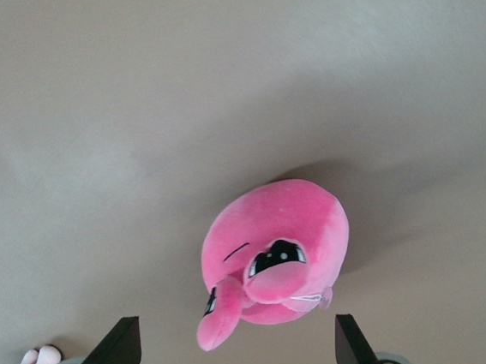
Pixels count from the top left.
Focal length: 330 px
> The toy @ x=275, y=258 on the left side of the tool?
No.
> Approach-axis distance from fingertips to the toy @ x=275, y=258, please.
130 mm more.
